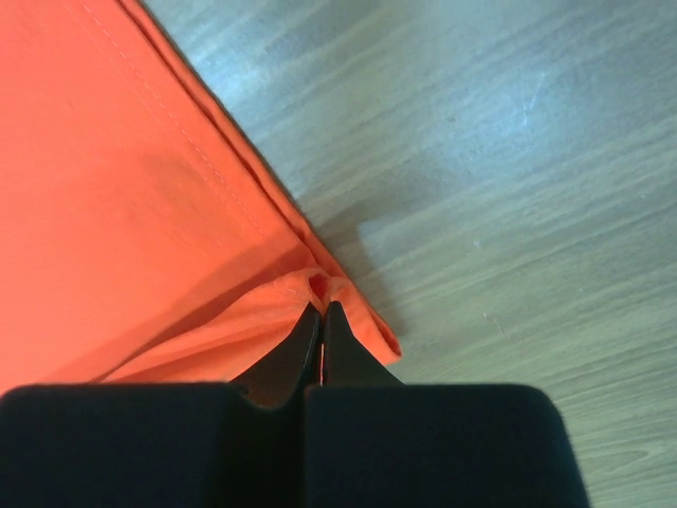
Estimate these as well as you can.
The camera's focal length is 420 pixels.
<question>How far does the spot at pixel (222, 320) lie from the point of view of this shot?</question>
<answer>~20.1 centimetres</answer>
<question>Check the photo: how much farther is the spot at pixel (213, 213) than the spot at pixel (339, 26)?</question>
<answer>~3.9 centimetres</answer>
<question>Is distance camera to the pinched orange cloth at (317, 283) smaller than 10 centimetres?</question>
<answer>no</answer>
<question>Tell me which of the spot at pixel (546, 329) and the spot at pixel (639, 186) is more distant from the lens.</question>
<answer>the spot at pixel (546, 329)</answer>
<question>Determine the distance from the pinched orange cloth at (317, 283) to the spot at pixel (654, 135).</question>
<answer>~14.1 centimetres</answer>
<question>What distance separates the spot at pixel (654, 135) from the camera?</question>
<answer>~15.0 centimetres</answer>
